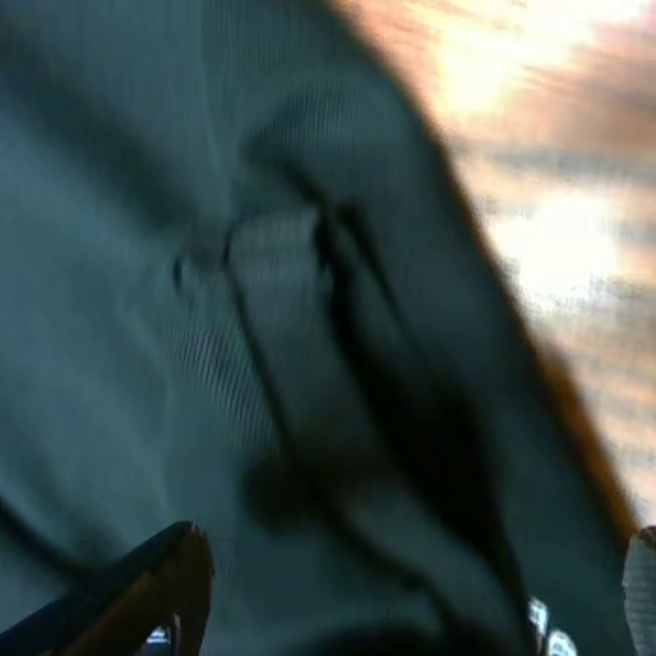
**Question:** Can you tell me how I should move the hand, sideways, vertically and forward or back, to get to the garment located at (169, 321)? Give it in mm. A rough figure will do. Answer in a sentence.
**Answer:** The end effector reaches the garment with its fingertips after moving 55 mm to the left, 17 mm up and 53 mm forward.

